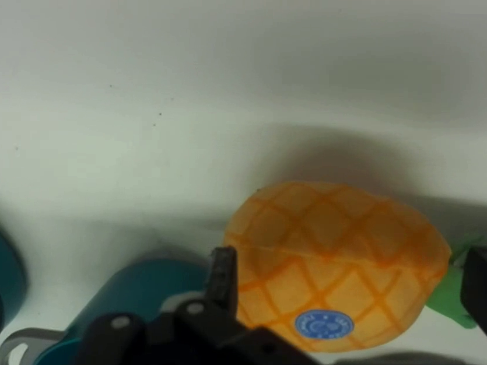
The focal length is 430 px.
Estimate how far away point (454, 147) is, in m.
0.215
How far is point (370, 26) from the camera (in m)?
0.197
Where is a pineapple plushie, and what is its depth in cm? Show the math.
Position in the image: (345, 254)
Edge pixels: (228, 224), (423, 306)
Size in the image = √((423 − 228)² + (306 − 224)²) = 212 px
True size ≈ 8.9 cm
Distance = focal length × true size ÷ size in the image = 430 × 8.9 ÷ 212 = 18.1 cm
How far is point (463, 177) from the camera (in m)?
0.221
